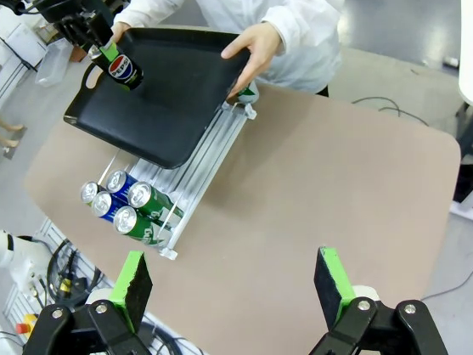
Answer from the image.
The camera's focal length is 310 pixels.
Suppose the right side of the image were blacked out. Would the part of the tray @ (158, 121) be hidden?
no
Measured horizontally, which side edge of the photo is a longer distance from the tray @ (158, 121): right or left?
right
